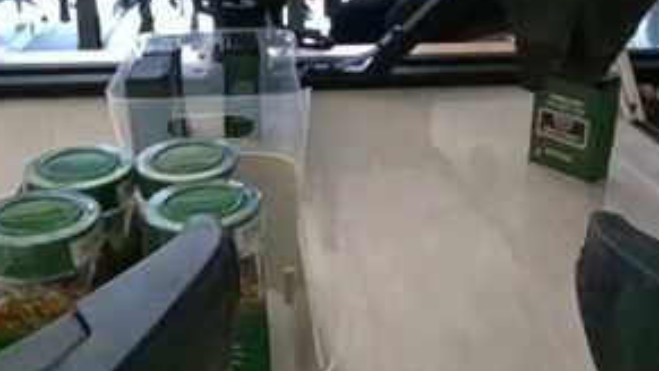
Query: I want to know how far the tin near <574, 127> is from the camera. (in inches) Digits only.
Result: 23.1
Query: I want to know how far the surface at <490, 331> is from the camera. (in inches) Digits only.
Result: 16.6
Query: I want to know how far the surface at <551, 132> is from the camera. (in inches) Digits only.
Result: 23.7
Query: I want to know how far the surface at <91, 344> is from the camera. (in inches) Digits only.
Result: 2.7
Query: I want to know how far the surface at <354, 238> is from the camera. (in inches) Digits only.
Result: 20.3
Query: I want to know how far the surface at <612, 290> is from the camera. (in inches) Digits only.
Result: 3.7
